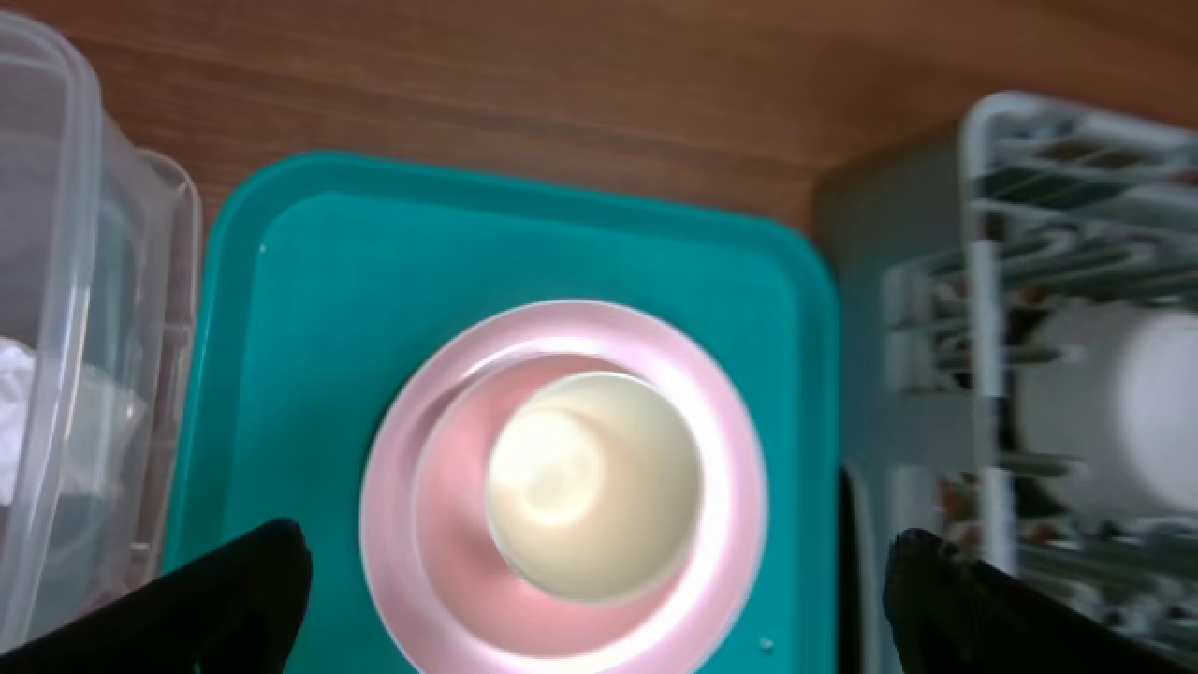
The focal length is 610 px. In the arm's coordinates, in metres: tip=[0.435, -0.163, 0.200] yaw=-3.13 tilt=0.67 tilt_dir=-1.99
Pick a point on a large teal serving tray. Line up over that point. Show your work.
Large teal serving tray: pixel (371, 251)
Where the gripper would land: (463, 469)
Error right in the picture ~ -0.046 m
Error up in the picture ~ 0.099 m
Picture right, in the arm's axes = (cos(yaw), sin(yaw)) = (cos(-3.13), sin(-3.13)) = (-1.000, -0.012)
Picture up, in the arm's axes = (-sin(yaw), cos(yaw)) = (0.012, -1.000)
Move = error right * picture right + error up * picture up = -0.046 * (-1.000, -0.012) + 0.099 * (0.012, -1.000) = (0.047, -0.098) m
Goal = tip + move = (0.435, -0.163) + (0.047, -0.098) = (0.482, -0.261) m
Distance to move = sqrt(0.047**2 + (-0.098)**2) = 0.109 m
Lined up before the move (within 0.02 m)? 0.109 >= 0.02, so no
